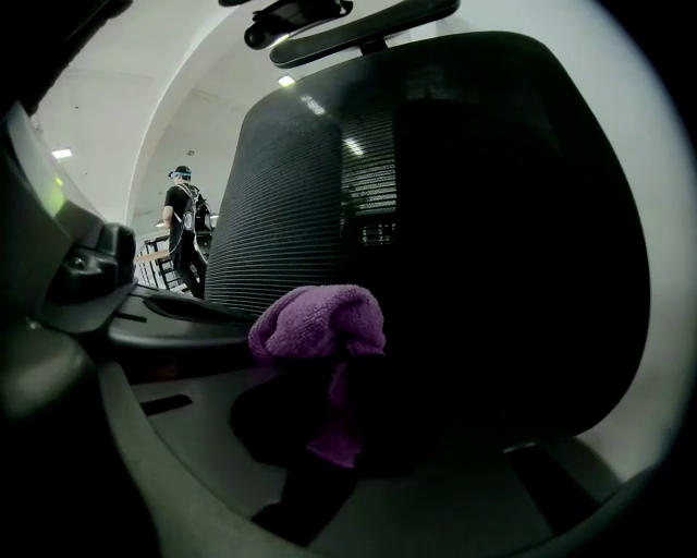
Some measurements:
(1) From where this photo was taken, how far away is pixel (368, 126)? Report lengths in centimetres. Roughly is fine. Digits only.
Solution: 12
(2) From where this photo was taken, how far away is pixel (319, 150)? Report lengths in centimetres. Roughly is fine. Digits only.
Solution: 14
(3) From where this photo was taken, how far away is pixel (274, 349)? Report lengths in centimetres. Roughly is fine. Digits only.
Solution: 8
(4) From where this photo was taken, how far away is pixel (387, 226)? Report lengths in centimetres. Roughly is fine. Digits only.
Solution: 11
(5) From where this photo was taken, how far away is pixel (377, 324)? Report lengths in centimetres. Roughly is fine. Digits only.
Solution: 9
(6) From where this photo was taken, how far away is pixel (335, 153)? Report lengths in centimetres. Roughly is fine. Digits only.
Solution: 13
